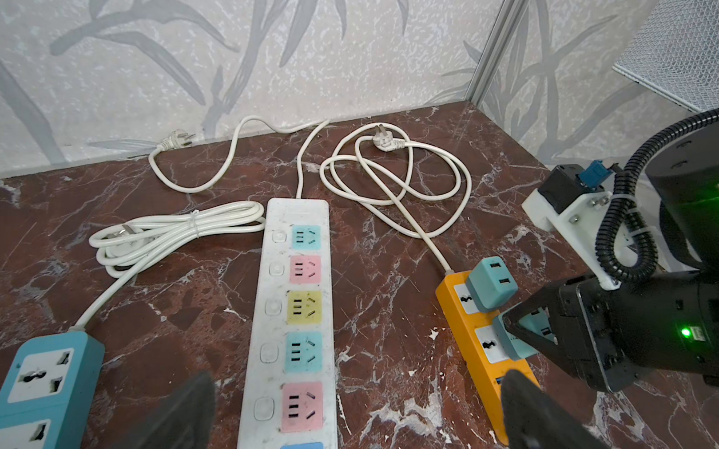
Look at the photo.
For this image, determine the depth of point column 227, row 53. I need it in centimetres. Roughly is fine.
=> Close to 44 cm.
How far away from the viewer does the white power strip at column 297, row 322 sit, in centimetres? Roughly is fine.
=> It's 30 cm away.
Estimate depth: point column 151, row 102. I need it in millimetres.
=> 439 mm, roughly.
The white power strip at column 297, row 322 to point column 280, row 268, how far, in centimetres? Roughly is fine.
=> My estimate is 6 cm.
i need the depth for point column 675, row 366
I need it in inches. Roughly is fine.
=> Approximately 7 in.
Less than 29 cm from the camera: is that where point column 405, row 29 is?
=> no
